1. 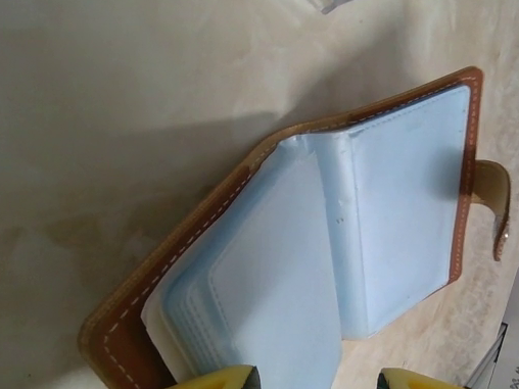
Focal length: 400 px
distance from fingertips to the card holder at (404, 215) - 8 cm
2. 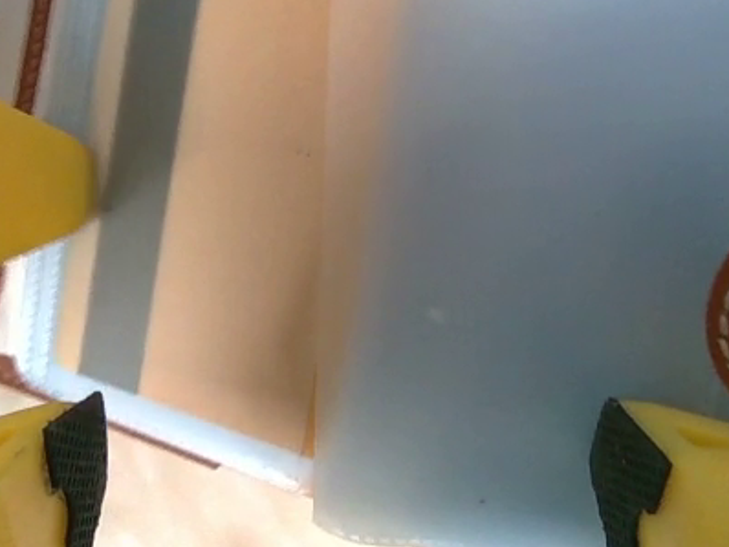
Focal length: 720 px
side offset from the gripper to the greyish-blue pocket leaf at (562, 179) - Right: 3 cm
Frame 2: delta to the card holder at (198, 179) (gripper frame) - Left: 2 cm, up: 2 cm, forward: 4 cm
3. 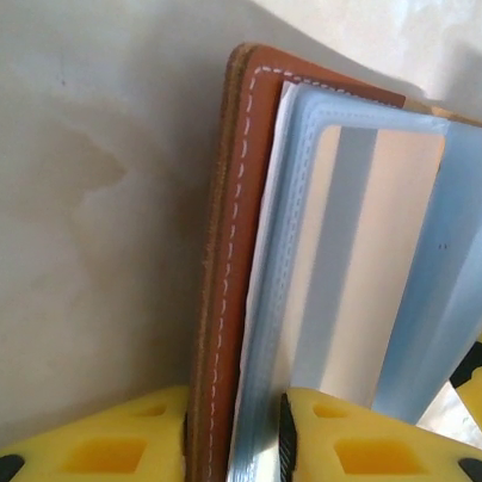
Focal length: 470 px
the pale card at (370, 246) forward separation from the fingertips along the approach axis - 2 cm
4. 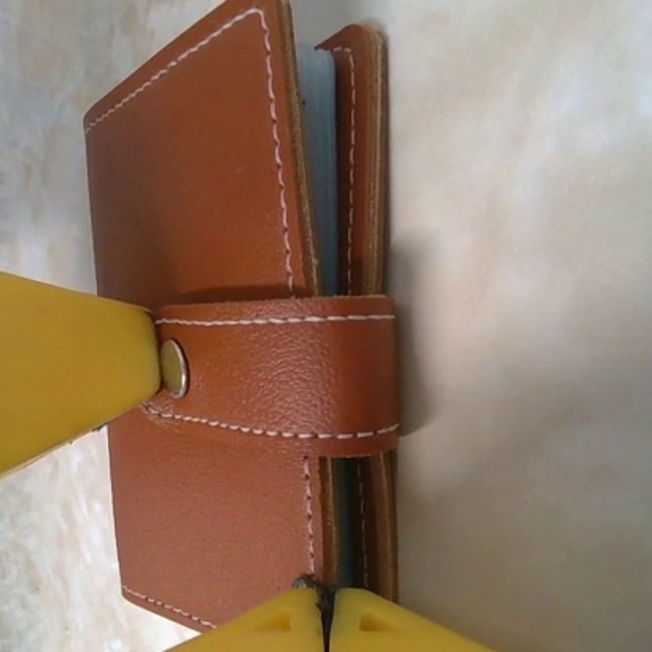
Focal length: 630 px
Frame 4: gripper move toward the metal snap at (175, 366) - Left: 3 cm, up: 3 cm, forward: 3 cm
